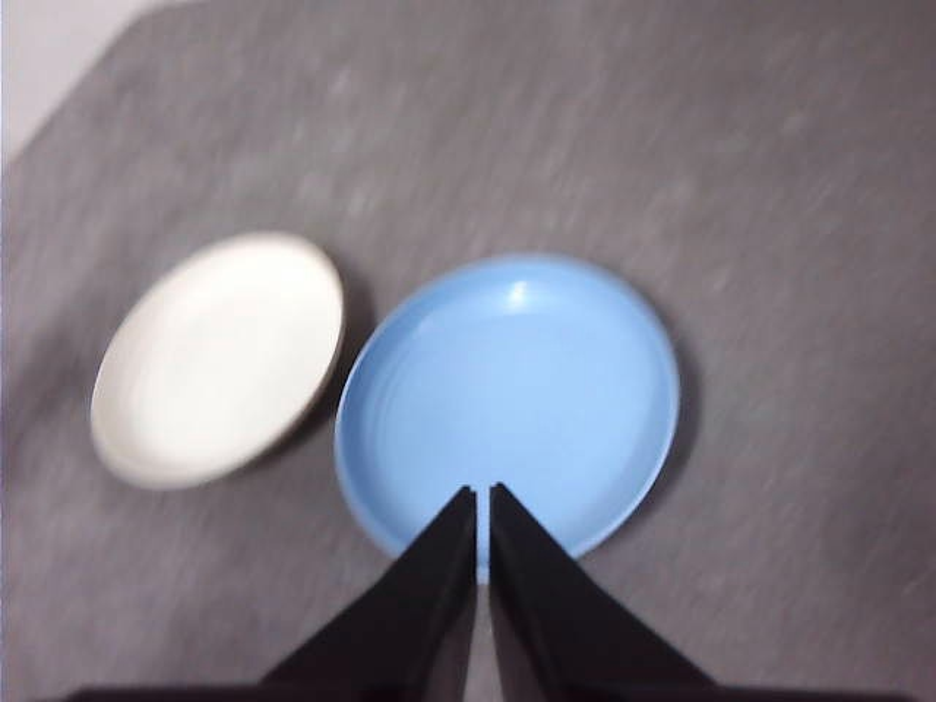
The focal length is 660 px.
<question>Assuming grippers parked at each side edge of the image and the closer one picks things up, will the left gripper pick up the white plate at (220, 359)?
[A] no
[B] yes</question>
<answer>B</answer>
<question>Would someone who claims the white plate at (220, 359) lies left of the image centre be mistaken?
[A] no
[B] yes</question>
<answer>A</answer>
